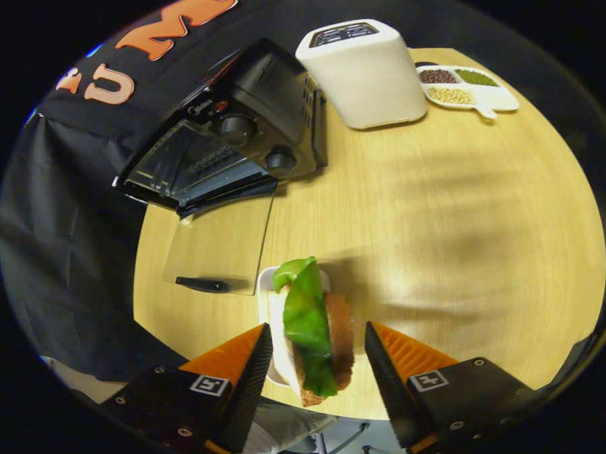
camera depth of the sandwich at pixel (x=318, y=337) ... 110 mm
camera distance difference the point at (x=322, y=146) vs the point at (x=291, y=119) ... 57 mm
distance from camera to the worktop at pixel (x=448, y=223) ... 200 mm
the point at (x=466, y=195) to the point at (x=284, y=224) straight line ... 238 mm
